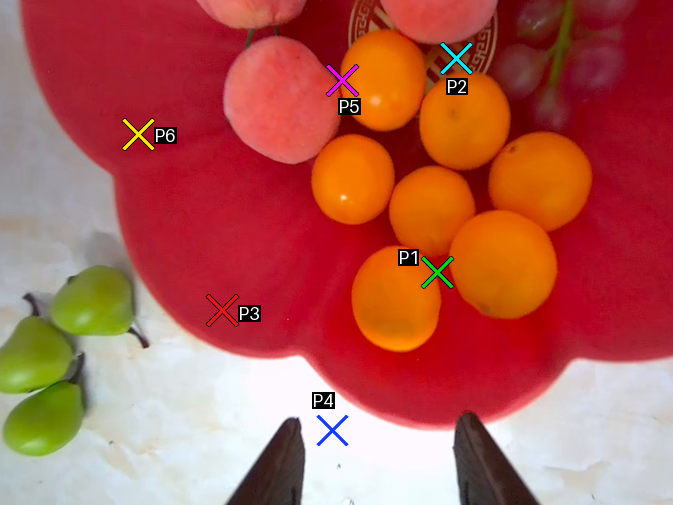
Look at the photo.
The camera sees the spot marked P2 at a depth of 0.132 m.
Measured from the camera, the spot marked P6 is 0.137 m away.
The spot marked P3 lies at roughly 0.134 m from the camera.
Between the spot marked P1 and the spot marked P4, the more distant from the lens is the spot marked P4.
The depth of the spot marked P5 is 0.128 m.
